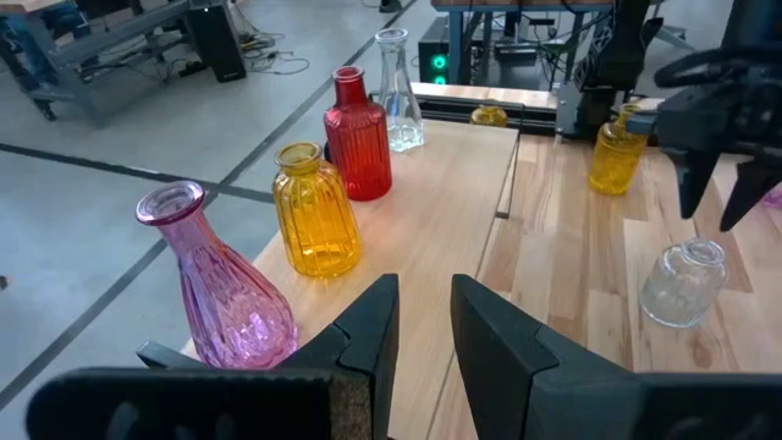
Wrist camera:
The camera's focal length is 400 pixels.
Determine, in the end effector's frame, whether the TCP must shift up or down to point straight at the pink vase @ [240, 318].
down

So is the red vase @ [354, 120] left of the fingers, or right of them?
left

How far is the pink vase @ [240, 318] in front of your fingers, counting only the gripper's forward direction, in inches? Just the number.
4.5

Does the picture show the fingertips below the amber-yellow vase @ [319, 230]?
yes

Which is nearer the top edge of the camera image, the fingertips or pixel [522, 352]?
the fingertips

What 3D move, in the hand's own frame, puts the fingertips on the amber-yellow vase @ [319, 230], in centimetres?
left: 6.9, then down: 5.6, then forward: 19.5

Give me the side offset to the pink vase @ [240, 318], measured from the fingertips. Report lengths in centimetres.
left: 10.6

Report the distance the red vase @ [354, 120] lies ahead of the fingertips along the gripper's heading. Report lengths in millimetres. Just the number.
275

